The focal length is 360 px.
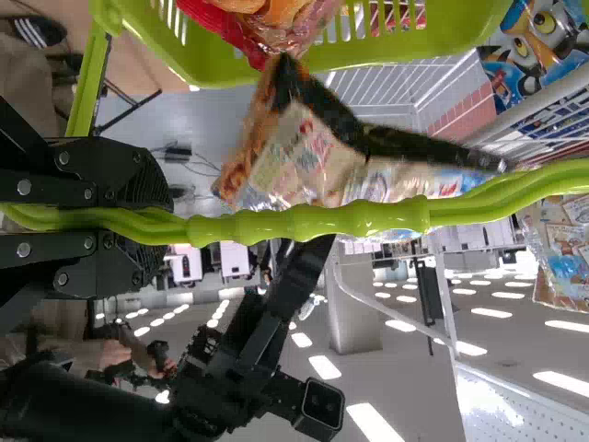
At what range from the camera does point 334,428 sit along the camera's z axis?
36.3cm

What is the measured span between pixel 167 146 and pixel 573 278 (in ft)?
8.798

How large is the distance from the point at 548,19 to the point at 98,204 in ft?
1.452

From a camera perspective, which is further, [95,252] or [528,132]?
[528,132]

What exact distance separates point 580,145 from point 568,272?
0.475 feet

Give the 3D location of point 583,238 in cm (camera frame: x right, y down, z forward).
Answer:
(31.0, 2.2, 38.2)

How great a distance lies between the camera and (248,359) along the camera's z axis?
11.90 inches

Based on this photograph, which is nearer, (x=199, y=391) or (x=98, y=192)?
(x=98, y=192)

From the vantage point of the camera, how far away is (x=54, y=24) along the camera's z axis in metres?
1.201

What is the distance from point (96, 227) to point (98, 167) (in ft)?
0.084

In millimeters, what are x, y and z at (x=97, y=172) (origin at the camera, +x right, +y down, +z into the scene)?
(-83, -19, 152)

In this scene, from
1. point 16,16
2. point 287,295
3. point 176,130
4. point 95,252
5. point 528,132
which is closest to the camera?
point 95,252

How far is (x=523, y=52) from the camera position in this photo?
40.4 centimetres

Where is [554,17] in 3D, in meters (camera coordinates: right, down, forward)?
(0.258, -0.198, 0.355)

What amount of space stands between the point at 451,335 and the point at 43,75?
4.970ft

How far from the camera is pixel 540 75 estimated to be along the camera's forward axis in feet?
1.305

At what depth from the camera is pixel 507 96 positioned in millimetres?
455

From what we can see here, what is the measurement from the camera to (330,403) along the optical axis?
15.10 inches

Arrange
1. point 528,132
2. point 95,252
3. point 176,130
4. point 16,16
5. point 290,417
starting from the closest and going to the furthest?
point 95,252, point 290,417, point 528,132, point 16,16, point 176,130

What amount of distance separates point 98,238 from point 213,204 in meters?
4.593

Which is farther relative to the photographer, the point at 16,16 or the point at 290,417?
the point at 16,16

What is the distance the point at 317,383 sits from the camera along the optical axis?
397 mm

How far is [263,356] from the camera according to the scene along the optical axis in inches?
12.32
